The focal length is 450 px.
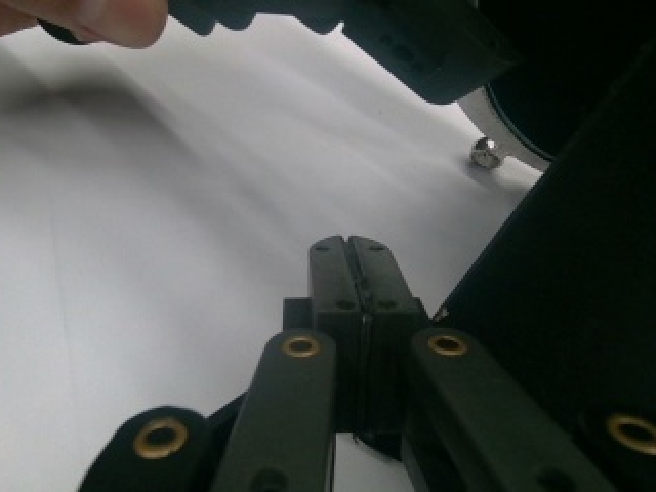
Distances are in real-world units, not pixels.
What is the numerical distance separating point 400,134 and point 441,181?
27 millimetres

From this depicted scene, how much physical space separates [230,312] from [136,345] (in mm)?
26

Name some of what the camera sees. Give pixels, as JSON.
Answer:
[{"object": "black stand panel", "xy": [611, 308]}]

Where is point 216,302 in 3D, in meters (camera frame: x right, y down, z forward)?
(-0.032, 0.016, 0.126)

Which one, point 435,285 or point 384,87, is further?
point 384,87

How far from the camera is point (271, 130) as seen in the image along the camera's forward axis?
0.557 feet

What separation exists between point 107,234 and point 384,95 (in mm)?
121

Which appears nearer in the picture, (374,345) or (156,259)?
(374,345)

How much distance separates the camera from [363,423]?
0.079m

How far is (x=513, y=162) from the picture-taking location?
0.561ft

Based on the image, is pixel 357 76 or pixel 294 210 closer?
pixel 294 210

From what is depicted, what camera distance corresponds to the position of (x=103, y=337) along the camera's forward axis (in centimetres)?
11.7

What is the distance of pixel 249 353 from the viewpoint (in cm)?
11.8

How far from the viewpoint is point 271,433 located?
52 millimetres

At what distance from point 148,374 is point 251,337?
28 millimetres

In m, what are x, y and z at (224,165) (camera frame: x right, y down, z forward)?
(-0.037, -0.029, 0.157)

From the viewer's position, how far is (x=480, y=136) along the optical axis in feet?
0.584

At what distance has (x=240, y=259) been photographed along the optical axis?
135 mm
